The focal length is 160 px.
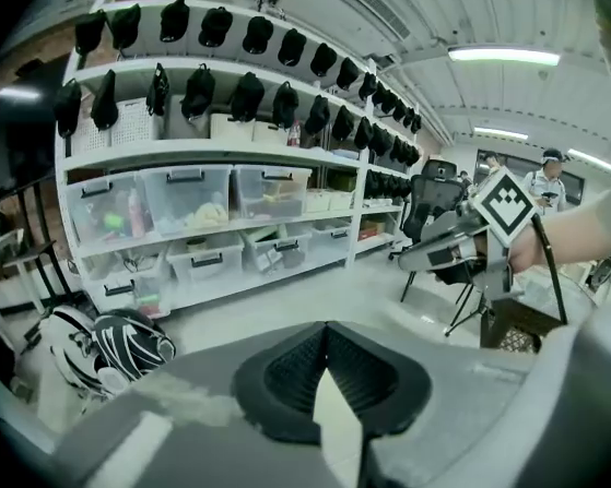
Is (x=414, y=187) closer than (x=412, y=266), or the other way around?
(x=412, y=266)

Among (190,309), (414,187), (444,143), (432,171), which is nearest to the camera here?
(190,309)

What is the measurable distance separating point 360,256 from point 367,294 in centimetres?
66.1

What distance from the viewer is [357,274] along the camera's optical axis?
59.84 inches

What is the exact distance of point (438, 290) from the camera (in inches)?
49.59

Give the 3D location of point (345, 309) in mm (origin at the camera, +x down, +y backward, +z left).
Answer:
(474, -1120, -285)

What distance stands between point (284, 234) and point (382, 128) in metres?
1.294

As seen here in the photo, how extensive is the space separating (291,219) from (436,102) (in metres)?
3.696

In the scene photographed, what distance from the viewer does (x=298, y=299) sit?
1.197m

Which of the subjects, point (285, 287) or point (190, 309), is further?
point (285, 287)

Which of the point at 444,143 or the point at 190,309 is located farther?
the point at 444,143

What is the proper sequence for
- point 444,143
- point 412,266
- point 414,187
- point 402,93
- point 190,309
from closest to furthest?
1. point 412,266
2. point 190,309
3. point 414,187
4. point 402,93
5. point 444,143

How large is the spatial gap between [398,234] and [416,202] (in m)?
0.805

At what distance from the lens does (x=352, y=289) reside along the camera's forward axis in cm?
131.8

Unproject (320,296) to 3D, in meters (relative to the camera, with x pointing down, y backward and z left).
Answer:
(0.407, -1.242, -0.115)

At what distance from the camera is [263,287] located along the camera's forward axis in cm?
128.9

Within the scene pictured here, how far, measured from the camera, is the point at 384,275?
1508 millimetres

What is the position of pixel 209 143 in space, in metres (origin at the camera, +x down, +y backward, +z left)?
(-0.479, -0.667, 0.473)

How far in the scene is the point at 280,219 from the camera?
3.191ft

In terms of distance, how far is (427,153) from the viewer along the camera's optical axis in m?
2.862

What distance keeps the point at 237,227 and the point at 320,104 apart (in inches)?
34.87

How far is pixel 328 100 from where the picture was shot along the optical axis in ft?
2.834

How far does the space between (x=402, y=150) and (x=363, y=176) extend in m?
0.638
